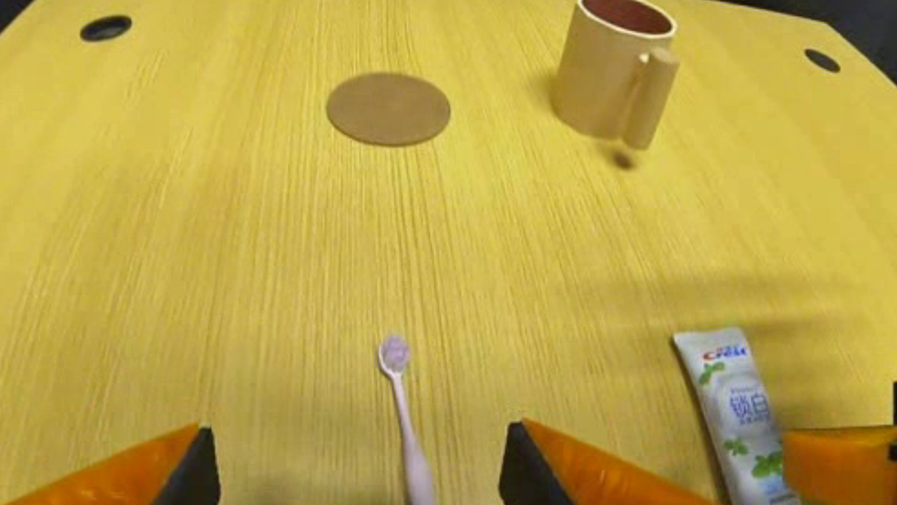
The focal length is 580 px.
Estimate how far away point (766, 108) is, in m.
0.40
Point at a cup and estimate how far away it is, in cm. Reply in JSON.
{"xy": [620, 62], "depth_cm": 31.1}
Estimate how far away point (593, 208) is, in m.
0.31
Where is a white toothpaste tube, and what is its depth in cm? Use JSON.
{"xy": [717, 360], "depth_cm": 21.5}
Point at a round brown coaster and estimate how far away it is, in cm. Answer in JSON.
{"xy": [385, 108], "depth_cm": 37.0}
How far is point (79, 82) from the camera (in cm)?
39.0
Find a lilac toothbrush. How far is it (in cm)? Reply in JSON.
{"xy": [394, 369], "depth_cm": 22.9}
